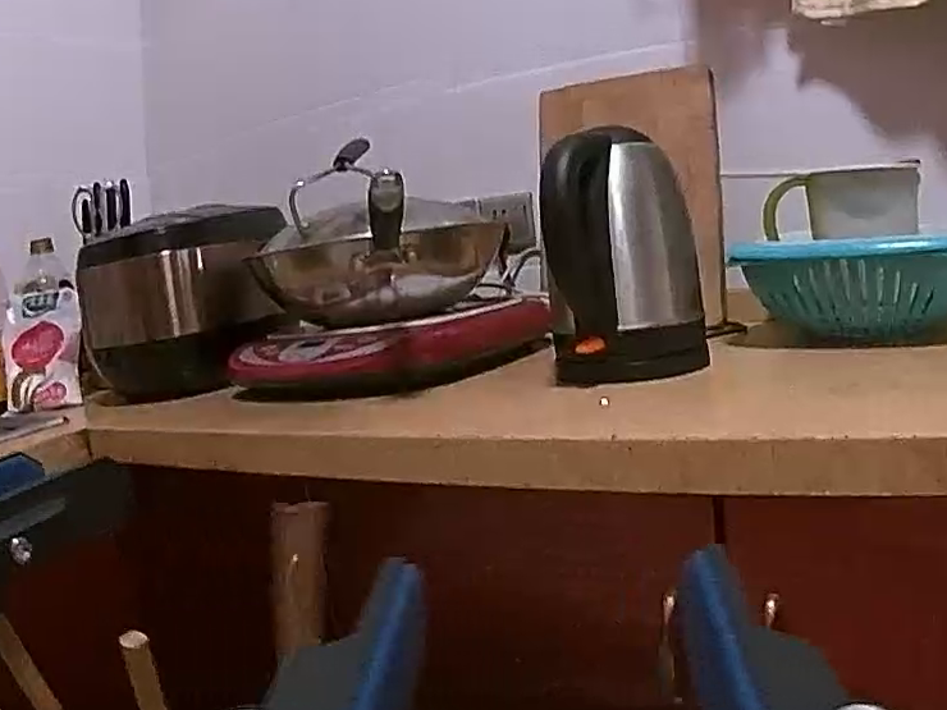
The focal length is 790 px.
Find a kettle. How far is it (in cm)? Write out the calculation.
Location: (611, 204)
Edge pixels: (547, 261), (694, 244)
Size in the image = sqrt((694 - 547)**2 + (261 - 244)**2) = 148 px
True size ~ 13.9 cm
Distance from the camera = focal length * true size / size in the image = 790 * 13.9 / 148 = 74.2 cm
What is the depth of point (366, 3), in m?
1.202
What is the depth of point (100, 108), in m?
1.385
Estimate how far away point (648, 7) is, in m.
1.016
